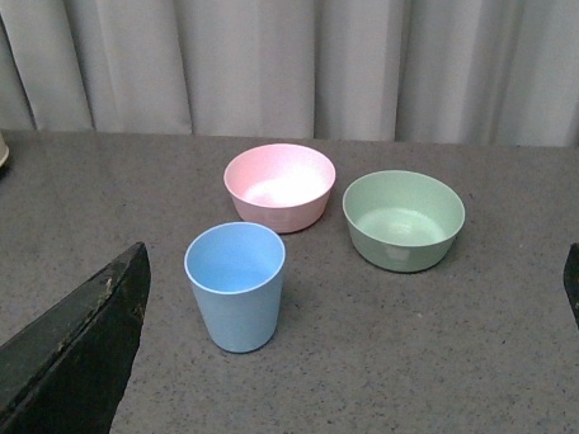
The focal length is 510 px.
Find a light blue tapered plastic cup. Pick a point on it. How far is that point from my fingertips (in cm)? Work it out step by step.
Where the fingertips would meet: pixel (345, 256), depth ≈ 10.0 cm
Light blue tapered plastic cup: pixel (235, 260), depth ≈ 42.9 cm
Ahead = object depth − fingertip depth = 42.9 − 10.0 = 32.9 cm
Right of the fingertips ≈ -6.7 cm
Down from the fingertips ≈ 7.8 cm
Distance = √(ahead² + right² + down²) = √(32.9² + (-6.7)² + 7.8²) = 34.5 cm
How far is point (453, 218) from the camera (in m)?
0.50
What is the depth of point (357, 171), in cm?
63.3
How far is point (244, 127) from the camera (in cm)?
71.1
